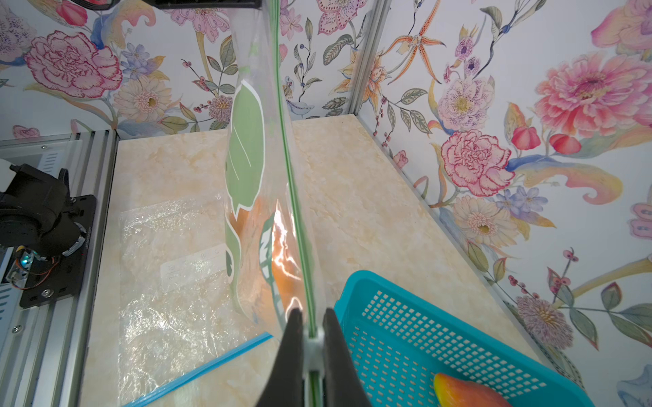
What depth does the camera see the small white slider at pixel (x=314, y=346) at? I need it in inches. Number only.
3.2

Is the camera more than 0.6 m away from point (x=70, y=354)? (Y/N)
N.

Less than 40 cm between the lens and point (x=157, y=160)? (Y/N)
N.

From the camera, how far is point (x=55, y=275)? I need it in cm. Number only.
38.0

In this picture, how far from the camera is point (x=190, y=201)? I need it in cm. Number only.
51.4

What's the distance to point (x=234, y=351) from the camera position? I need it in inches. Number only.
14.2

